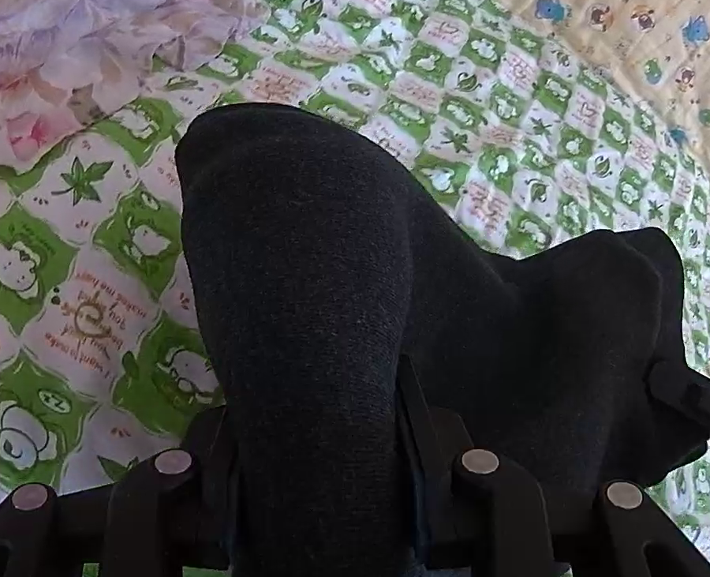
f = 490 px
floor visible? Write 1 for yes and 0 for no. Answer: 0
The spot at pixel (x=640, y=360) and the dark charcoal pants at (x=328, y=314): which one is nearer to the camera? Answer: the dark charcoal pants at (x=328, y=314)
